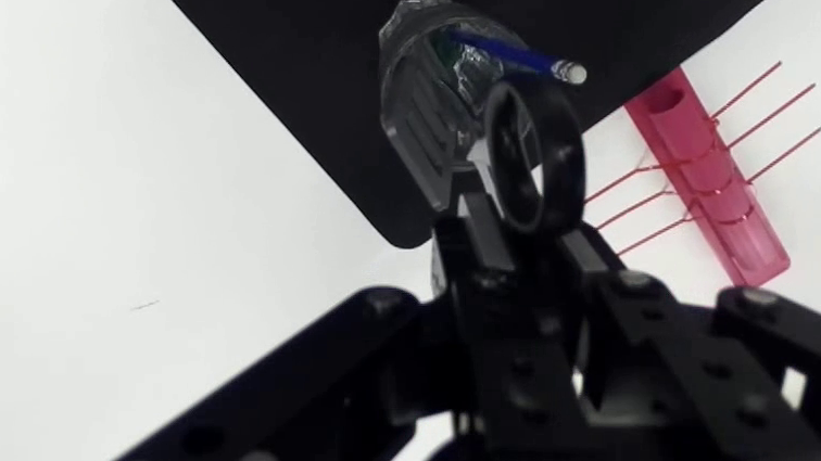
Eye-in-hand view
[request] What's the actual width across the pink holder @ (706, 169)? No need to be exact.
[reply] 4 centimeters
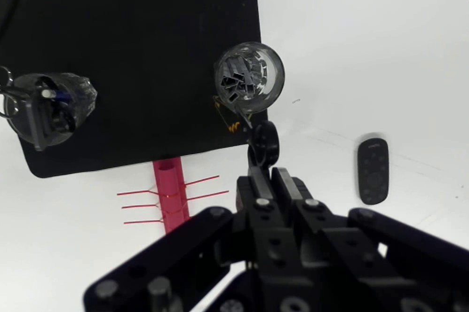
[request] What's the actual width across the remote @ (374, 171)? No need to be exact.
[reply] 5 centimeters
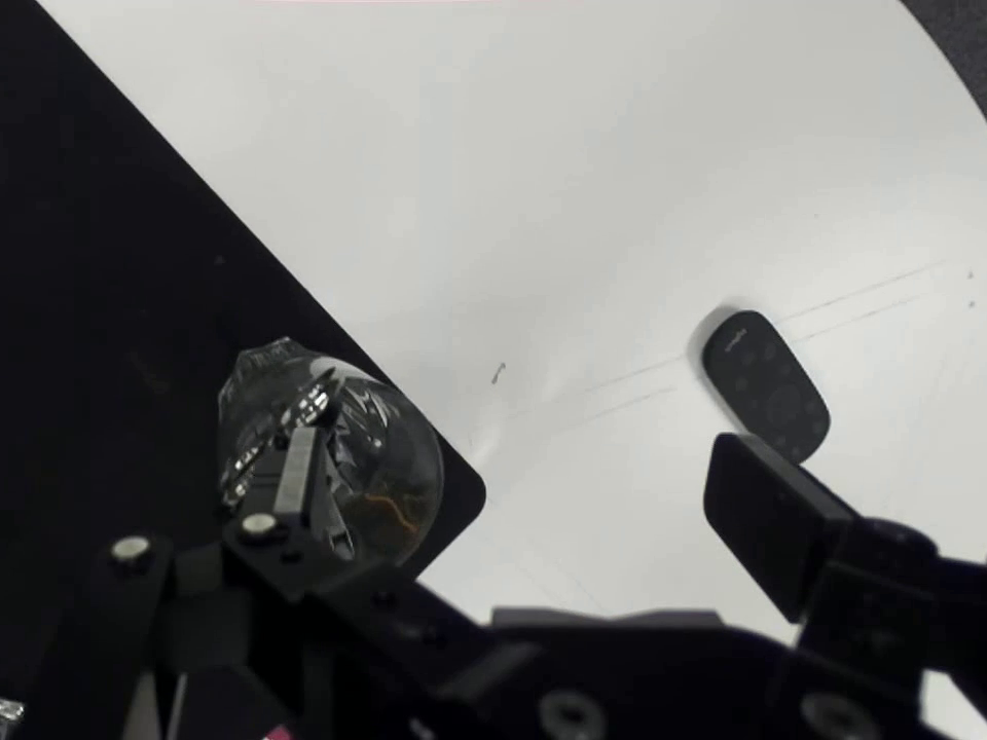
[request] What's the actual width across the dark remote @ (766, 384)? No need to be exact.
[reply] 6 centimeters
